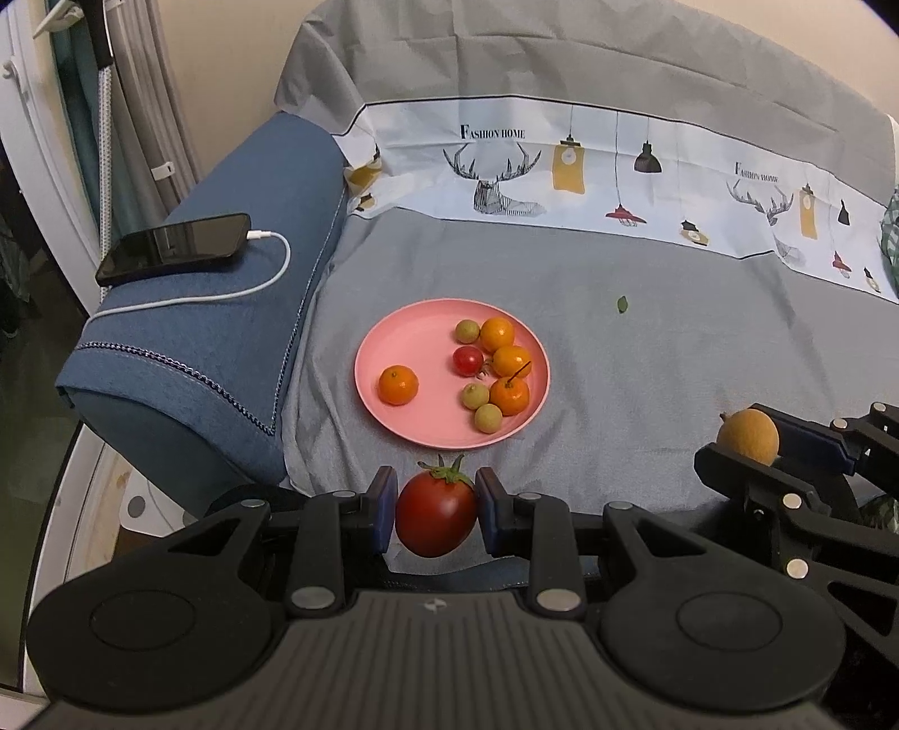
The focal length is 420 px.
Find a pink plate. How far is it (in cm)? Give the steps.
Location: (416, 338)
Endpoints: (354, 374), (549, 374)
Apparent size = 549 − 354 = 195 px
True size ≈ 19.8 cm
Distance from the camera = focal length × true size / apparent size = 420 × 19.8 / 195 = 42.6 cm
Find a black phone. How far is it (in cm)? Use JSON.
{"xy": [191, 244], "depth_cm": 32.6}
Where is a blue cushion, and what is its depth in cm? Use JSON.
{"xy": [213, 368], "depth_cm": 28.8}
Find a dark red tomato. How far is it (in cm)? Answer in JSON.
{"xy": [438, 503], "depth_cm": 12.8}
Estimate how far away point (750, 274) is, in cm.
56.6
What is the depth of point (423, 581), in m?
0.318
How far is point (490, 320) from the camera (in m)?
0.450
